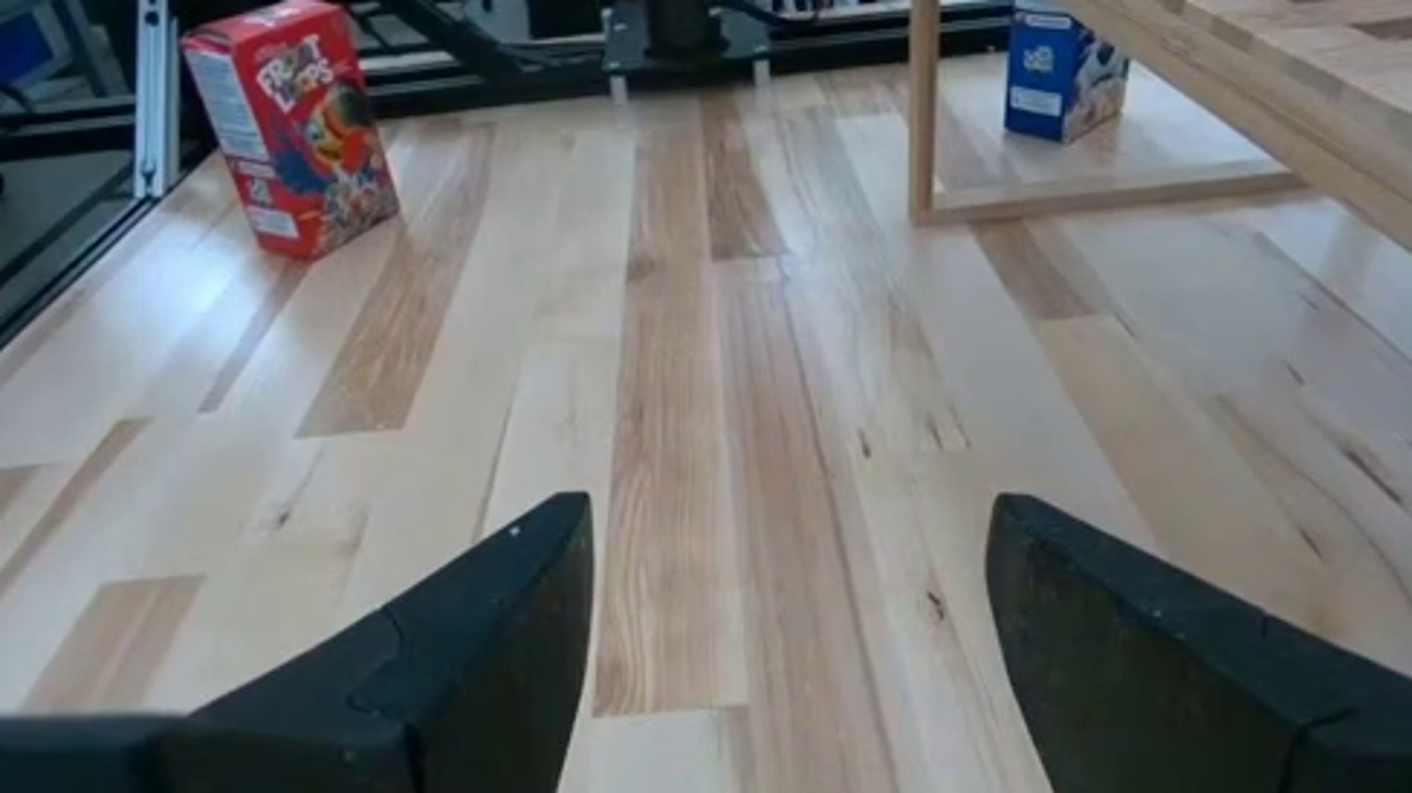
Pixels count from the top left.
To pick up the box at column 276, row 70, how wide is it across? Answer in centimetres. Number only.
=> 7.9
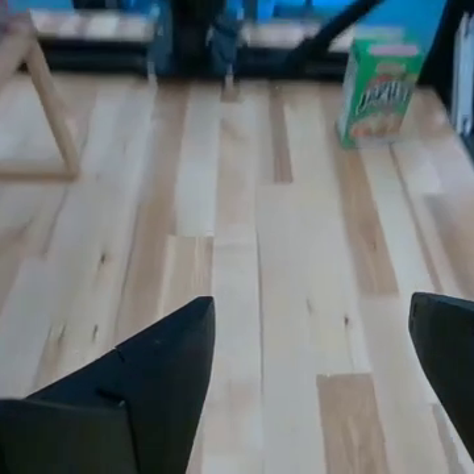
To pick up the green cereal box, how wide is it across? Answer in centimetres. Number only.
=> 7.8
